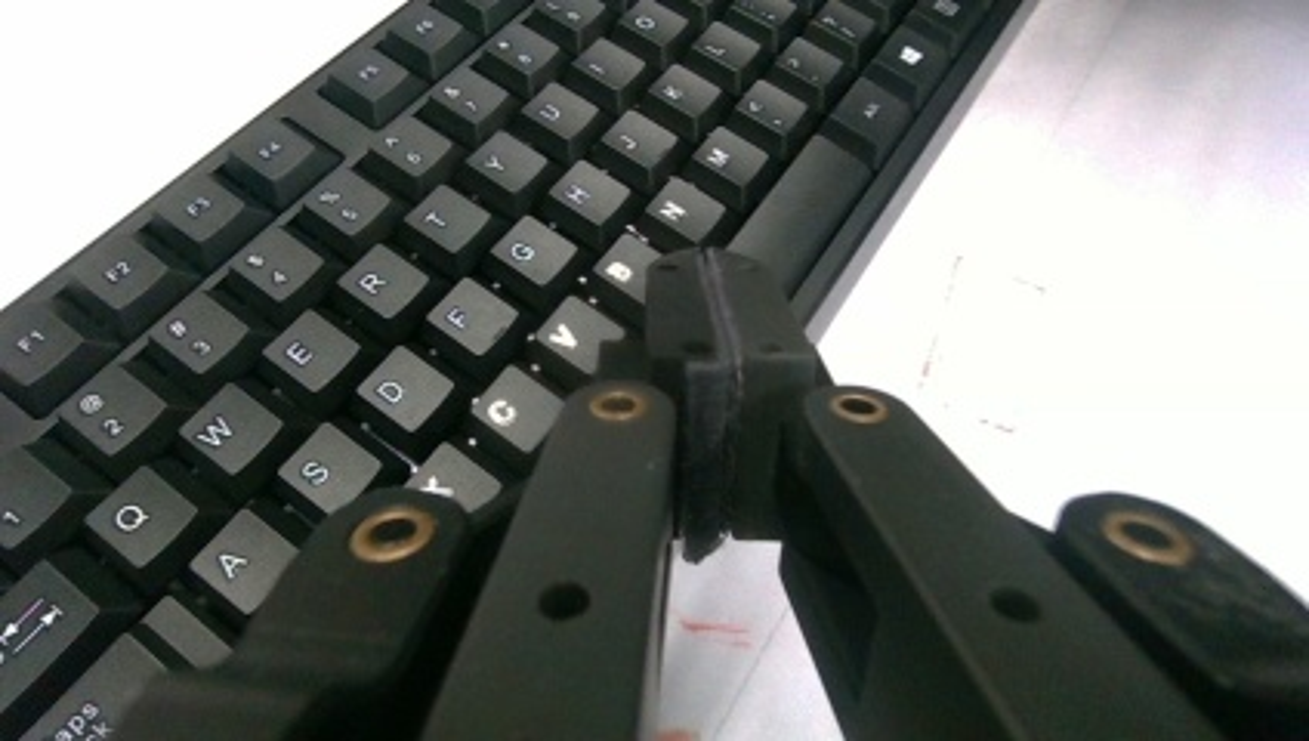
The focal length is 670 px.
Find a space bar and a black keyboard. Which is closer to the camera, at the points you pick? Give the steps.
Space bar: at (798, 220), depth: about 14.9 cm
Black keyboard: at (319, 334), depth: about 12.6 cm
Compare the depths: 12.6 < 14.9
Closer: black keyboard
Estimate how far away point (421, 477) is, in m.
0.118
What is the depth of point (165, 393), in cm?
12.1
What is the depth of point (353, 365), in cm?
12.5
